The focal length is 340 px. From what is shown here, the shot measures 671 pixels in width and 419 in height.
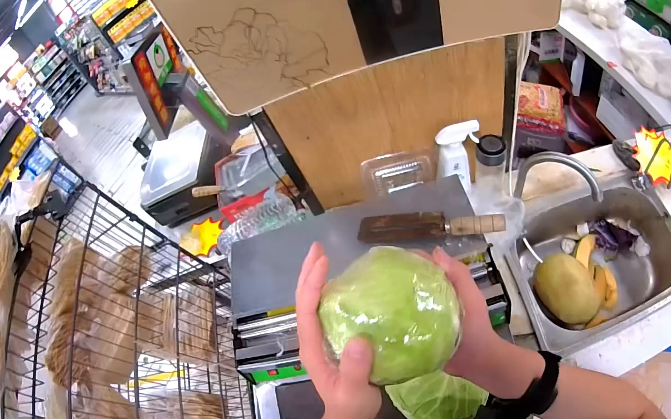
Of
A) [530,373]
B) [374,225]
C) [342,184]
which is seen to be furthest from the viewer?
[342,184]

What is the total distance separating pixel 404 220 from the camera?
61.3 centimetres

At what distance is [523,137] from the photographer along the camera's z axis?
1.416m

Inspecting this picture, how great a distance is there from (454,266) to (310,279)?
4.70 inches

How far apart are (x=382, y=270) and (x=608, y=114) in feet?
5.392

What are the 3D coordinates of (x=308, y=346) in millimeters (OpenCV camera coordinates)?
(-22, 106, 252)

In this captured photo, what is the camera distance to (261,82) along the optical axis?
393 millimetres

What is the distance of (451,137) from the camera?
0.655 metres

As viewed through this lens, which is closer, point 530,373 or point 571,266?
point 530,373

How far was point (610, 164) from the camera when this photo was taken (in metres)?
0.768

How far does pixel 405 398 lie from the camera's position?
391mm

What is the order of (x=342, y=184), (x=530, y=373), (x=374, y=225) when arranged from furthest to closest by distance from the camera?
1. (x=342, y=184)
2. (x=374, y=225)
3. (x=530, y=373)

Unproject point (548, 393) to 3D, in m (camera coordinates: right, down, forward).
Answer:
(0.208, 0.177, 0.252)

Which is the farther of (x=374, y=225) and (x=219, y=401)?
(x=219, y=401)

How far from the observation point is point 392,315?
0.750ft

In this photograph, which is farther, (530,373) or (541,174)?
(541,174)

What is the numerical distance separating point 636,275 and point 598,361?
0.412 metres

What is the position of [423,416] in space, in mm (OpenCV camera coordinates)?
(111, 267, 374)

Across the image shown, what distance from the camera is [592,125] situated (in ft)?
4.923

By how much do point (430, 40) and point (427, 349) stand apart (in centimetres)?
35.8

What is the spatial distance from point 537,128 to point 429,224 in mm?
1135

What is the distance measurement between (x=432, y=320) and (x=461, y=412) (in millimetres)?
246

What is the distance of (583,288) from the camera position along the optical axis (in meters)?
0.630
